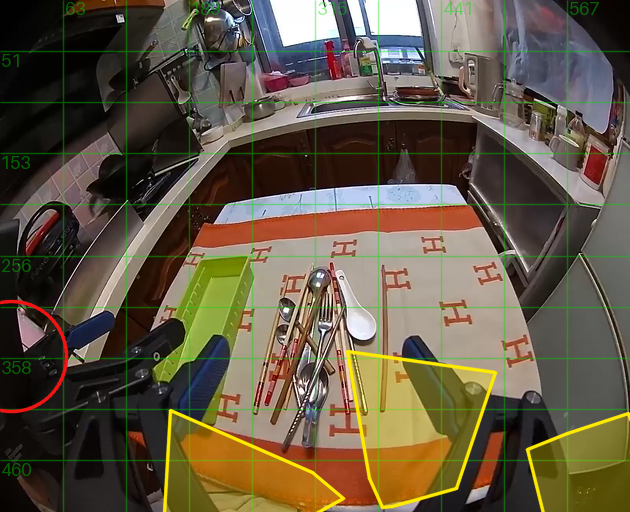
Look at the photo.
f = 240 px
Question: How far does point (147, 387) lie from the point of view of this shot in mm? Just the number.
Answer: 76

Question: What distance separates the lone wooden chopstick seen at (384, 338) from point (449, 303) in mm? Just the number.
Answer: 121

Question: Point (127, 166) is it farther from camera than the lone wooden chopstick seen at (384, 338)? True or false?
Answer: true

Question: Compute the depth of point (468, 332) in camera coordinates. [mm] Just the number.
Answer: 296

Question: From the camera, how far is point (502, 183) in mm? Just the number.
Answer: 653

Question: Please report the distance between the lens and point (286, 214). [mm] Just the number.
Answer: 577

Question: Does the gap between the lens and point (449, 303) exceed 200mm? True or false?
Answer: true

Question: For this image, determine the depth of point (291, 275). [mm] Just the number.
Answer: 435

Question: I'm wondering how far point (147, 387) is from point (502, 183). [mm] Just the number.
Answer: 1031

